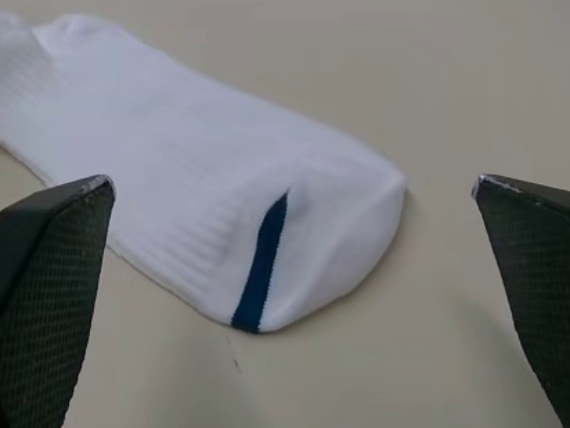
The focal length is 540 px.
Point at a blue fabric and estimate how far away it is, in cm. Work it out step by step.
Pixel: (248, 315)
Opposite edges: (244, 330), (274, 204)
Size in the image = √((274 − 244)² + (330 − 204)²) = 130 px
Actual size ≈ 3.8 cm
Distance = focal length × actual size ÷ size in the image = 540 × 3.8 ÷ 130 = 15.8 cm
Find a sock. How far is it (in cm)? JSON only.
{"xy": [255, 211], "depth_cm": 16.5}
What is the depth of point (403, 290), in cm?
14.7
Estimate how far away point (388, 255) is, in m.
0.156
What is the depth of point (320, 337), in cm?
14.1
